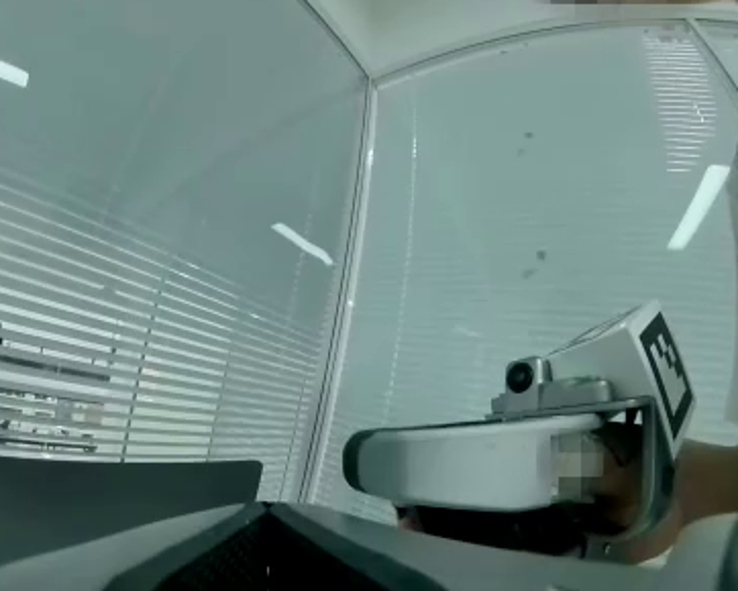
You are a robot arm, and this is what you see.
Tell me which of the surface at x=266, y=367 and the surface at x=219, y=265 is more distant from the lens.
=> the surface at x=266, y=367
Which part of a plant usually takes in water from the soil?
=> The roots
Depth estimate for the spot at x=1, y=500, please. I need it in mm.
=> 140 millimetres
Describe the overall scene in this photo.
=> The view looks up toward the corner of a room with large glazed walls and slatted blinds. A pale device with a small camera and a patterned marker on it is at the lower right, with part of an arm near it. Bright strips of light show on the glass, and dark equipment fills the bottom edge.
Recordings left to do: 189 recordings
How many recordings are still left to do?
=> 189 recordings
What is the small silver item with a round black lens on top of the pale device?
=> It is a small camera.
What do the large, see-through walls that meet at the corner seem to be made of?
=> They seem to be made of glass.
